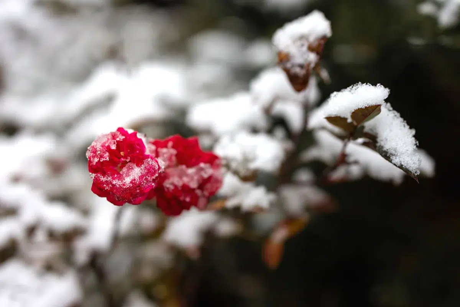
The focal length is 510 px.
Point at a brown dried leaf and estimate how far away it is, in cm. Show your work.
Pixel: (280, 239)
Edges: (265, 262), (301, 217)
Size in the image = sqrt((301 - 265)**2 + (262 - 217)**2) = 58 px
True size ~ 2.8 cm
Depth = focal length * true size / size in the image = 510 * 2.8 / 58 = 24.6 cm
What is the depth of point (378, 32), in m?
0.32
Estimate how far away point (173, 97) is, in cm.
31.2
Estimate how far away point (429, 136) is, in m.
0.33
